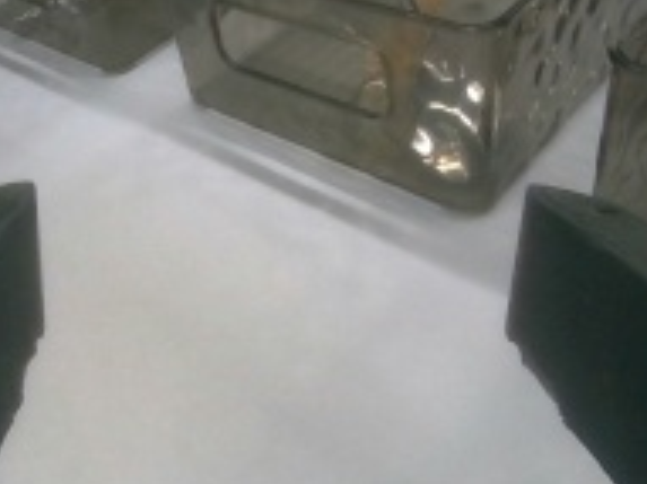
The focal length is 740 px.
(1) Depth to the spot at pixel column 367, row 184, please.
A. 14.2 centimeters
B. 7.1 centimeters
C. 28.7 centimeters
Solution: C. 28.7 centimeters
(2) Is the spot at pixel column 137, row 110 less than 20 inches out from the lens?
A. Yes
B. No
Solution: A. Yes
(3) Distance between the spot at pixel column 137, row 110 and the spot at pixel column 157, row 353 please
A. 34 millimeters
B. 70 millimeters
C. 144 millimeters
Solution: C. 144 millimeters
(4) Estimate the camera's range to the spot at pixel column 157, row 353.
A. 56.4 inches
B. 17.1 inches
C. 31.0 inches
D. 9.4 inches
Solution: D. 9.4 inches
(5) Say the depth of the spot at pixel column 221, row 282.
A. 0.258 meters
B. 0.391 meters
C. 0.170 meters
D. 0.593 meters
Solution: A. 0.258 meters
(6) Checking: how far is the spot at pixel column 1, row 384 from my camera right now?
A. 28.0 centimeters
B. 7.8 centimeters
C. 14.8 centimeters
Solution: B. 7.8 centimeters
